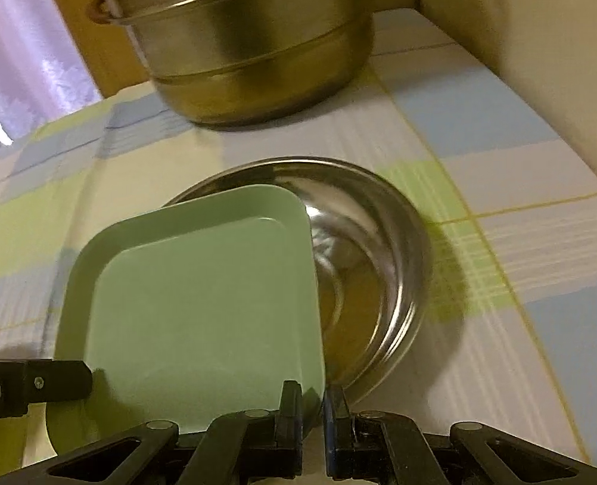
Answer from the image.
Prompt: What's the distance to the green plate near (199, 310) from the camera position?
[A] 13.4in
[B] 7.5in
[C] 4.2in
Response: B

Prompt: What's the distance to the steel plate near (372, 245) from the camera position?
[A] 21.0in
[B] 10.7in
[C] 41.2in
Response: B

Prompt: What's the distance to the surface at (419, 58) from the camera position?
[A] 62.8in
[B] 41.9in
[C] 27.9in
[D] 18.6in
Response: D

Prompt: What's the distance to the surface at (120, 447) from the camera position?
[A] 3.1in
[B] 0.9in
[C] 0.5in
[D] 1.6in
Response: A

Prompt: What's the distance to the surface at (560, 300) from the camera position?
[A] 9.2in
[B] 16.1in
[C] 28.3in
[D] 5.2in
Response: A

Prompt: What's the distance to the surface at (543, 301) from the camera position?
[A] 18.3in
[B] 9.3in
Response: B

